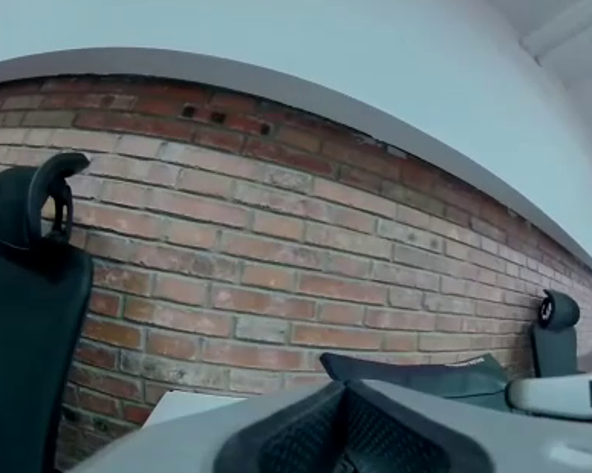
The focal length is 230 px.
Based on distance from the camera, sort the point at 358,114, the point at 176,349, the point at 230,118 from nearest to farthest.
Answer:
1. the point at 176,349
2. the point at 358,114
3. the point at 230,118

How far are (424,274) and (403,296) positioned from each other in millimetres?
97

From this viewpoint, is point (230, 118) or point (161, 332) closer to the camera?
point (161, 332)

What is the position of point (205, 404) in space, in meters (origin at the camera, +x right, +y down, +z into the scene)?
(-0.201, 0.332, 0.397)

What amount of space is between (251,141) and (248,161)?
0.053 meters

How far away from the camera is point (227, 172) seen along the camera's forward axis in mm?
526

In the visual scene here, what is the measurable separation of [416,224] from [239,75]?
22.57 inches

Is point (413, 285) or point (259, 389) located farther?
point (413, 285)

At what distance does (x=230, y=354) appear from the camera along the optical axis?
1.488ft

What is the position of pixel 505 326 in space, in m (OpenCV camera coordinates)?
(0.787, 0.326, 0.603)

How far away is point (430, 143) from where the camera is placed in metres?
0.512

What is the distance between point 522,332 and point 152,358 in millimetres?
1272

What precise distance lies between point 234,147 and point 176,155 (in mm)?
132

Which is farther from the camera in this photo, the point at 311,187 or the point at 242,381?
the point at 311,187

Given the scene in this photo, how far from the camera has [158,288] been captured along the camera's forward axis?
1.494 ft

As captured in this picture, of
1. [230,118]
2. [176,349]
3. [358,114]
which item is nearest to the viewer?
[176,349]

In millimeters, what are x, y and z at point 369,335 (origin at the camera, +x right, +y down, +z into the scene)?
(176, 245, 511)

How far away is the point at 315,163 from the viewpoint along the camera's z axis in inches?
22.42

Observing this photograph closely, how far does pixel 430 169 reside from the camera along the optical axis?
2.093ft

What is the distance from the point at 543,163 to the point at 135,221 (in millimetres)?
1400

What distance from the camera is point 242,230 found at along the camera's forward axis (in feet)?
1.671

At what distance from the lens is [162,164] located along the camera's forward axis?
19.85 inches

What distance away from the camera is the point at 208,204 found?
50.7 centimetres
